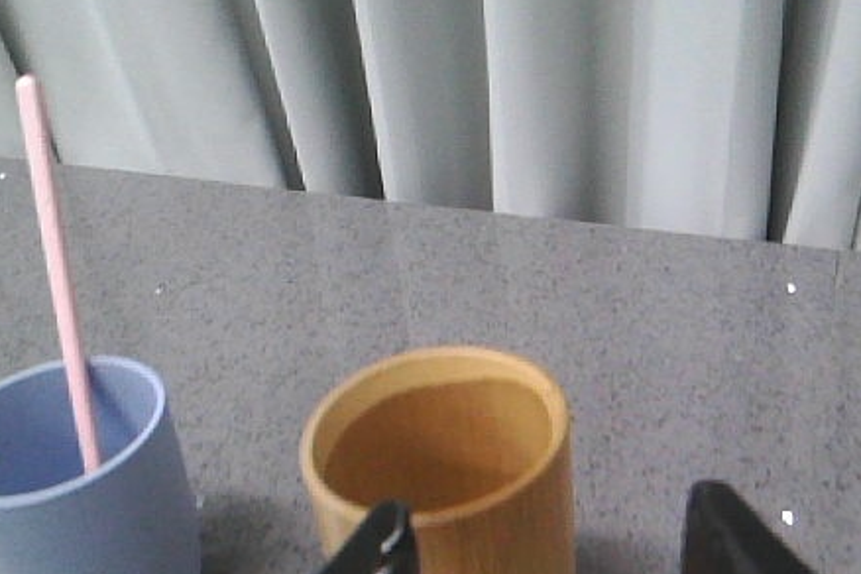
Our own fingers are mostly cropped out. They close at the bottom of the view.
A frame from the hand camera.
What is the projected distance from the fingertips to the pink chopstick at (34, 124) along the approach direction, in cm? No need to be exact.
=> Approx. 25 cm.
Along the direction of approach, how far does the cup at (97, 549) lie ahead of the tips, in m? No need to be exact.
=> It's 0.18 m.
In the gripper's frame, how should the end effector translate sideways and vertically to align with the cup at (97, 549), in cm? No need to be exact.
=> You'd move 15 cm left and 12 cm down.
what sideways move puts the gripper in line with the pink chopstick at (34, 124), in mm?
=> Something like 187 mm left.
